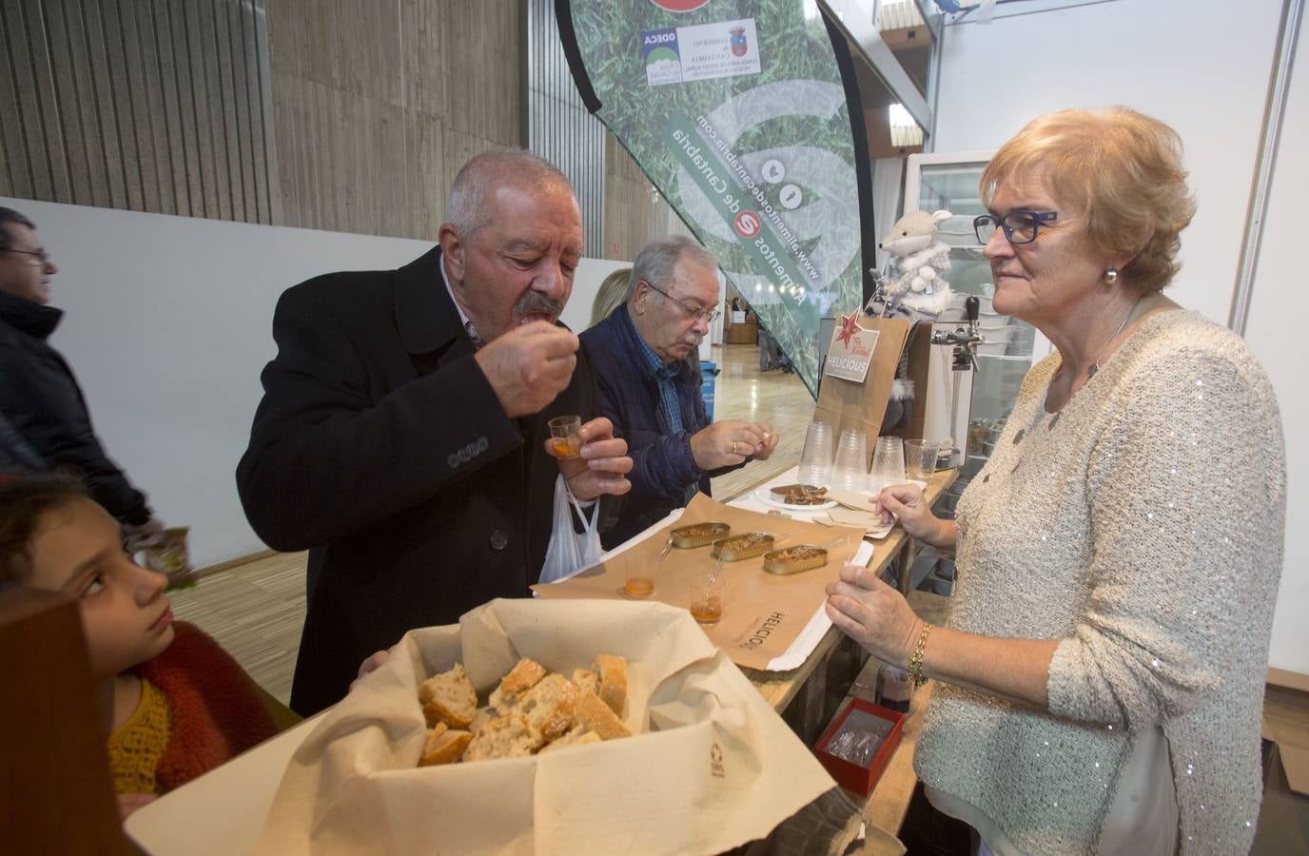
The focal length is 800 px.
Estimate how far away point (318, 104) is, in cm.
327.0
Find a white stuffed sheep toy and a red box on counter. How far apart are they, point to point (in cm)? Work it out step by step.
White stuffed sheep toy: at (918, 264), depth ≈ 223.4 cm
Red box on counter: at (860, 744), depth ≈ 143.4 cm
Offset in the image plane ≈ 108.4 cm
Depth offset = 223.4 − 143.4 = 80.0 cm
Distance = √(offset in the image plane² + depth offset²) = √(108.4² + 80.0²) = 134.7 cm
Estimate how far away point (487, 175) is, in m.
1.14
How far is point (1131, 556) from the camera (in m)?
0.88
